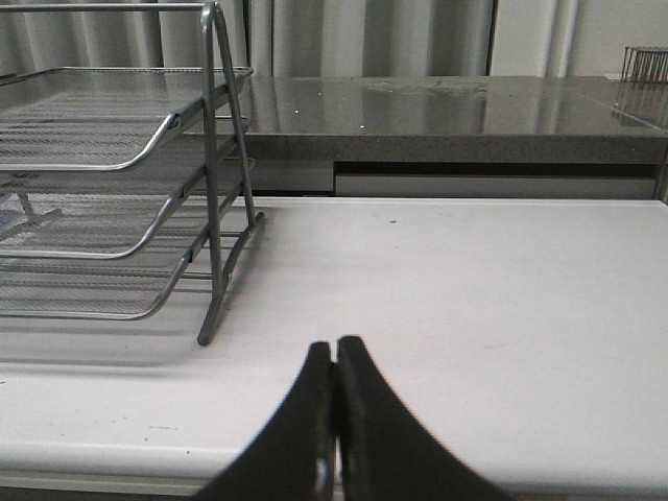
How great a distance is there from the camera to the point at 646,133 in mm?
702

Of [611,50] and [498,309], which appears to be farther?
[611,50]

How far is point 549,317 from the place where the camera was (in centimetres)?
47.5

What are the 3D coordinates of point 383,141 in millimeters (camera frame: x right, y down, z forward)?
(73, -135, 714)

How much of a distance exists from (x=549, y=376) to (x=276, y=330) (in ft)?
0.749

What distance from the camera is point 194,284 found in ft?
1.742

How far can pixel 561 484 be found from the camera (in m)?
0.322

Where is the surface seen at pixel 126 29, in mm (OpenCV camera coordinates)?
(-510, -522, 1296)

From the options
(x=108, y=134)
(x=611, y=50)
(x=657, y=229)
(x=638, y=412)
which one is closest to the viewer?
(x=638, y=412)

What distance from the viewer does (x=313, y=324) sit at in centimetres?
47.0

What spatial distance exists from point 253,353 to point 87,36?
1171 mm

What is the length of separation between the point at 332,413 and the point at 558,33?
4.373 feet

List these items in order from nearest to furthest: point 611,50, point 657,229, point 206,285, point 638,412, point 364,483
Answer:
1. point 364,483
2. point 638,412
3. point 206,285
4. point 657,229
5. point 611,50

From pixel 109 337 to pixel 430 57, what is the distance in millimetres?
1063

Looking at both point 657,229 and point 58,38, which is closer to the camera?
point 657,229

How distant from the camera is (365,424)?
0.077m

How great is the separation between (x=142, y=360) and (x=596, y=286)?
44.0 cm

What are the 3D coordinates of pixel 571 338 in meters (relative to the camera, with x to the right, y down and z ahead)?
(0.208, 0.086, 0.447)

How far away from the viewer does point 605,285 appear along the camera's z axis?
528 millimetres

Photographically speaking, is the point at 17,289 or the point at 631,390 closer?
the point at 631,390

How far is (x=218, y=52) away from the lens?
52.0cm

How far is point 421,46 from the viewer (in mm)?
1254

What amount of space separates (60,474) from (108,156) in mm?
227
